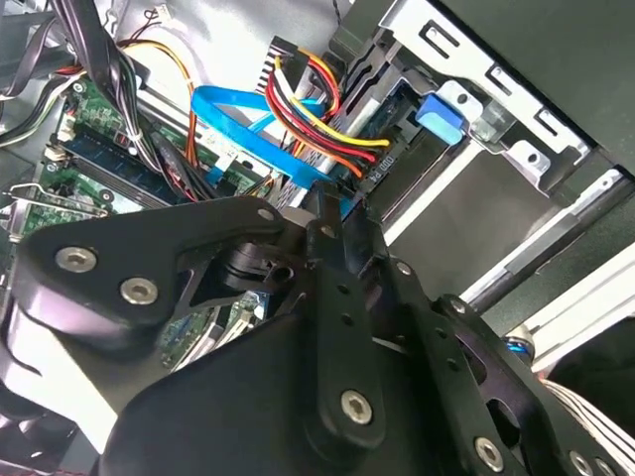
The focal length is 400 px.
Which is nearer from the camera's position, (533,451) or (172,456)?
(172,456)

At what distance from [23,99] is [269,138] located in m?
0.183

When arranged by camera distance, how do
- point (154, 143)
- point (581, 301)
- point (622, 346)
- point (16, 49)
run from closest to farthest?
point (16, 49)
point (154, 143)
point (581, 301)
point (622, 346)

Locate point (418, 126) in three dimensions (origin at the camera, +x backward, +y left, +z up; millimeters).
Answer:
(-145, -38, 40)

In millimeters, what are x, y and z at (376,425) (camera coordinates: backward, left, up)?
(-61, -10, -30)

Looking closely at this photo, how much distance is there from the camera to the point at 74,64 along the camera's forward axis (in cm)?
25.0

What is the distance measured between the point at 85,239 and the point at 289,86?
9.9 centimetres

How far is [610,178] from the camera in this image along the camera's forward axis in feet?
0.451

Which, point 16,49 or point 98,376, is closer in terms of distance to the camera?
point 98,376

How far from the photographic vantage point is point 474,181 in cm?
24.1

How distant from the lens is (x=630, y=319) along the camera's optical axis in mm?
628

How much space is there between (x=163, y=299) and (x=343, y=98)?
161 millimetres

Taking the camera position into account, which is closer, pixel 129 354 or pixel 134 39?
pixel 129 354

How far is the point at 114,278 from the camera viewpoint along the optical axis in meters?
0.068

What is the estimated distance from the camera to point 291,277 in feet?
0.361

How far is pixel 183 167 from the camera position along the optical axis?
9.60 inches

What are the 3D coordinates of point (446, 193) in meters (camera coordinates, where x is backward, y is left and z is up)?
(-0.265, -0.089, 0.029)

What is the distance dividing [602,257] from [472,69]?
0.295 ft

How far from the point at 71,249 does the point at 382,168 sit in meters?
0.105

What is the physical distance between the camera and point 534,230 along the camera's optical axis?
0.505 ft

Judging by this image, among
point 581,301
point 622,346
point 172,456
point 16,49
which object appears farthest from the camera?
point 622,346

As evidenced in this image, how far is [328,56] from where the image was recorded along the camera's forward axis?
0.248 meters

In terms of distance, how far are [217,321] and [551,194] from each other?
0.244 meters
